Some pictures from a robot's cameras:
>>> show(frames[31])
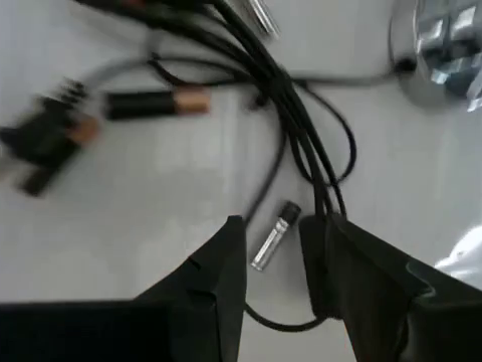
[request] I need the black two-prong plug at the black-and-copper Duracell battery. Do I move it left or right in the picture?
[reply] right
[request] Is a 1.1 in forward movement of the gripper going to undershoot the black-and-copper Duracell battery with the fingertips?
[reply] yes
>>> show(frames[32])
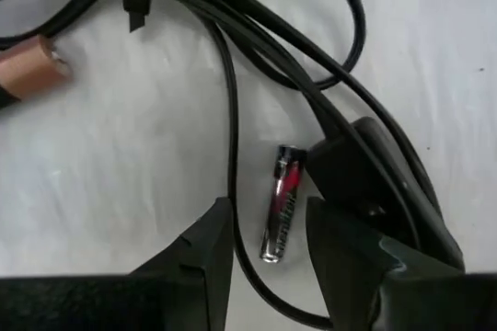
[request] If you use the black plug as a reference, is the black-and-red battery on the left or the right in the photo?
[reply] left
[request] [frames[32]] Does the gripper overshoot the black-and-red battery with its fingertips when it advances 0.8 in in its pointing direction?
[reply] yes
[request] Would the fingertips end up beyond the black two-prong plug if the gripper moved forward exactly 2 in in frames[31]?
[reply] yes
